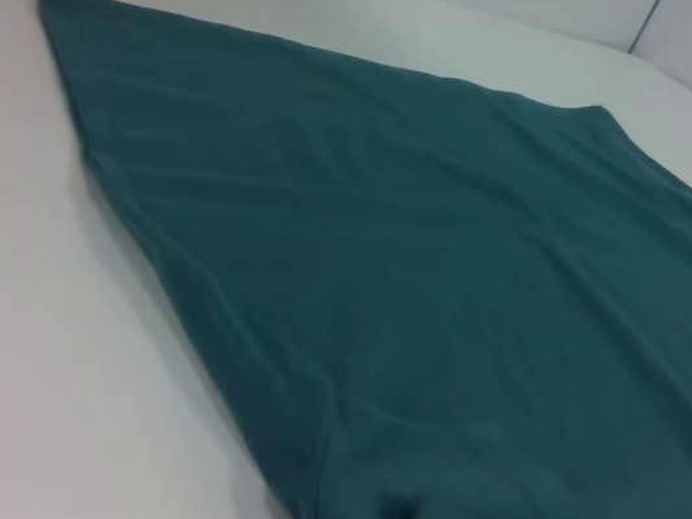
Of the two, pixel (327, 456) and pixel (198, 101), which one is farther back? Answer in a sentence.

Pixel (198, 101) is further away.

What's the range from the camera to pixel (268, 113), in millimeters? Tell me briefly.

About 502 millimetres from the camera.

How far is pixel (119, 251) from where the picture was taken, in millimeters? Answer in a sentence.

That's 325 millimetres.

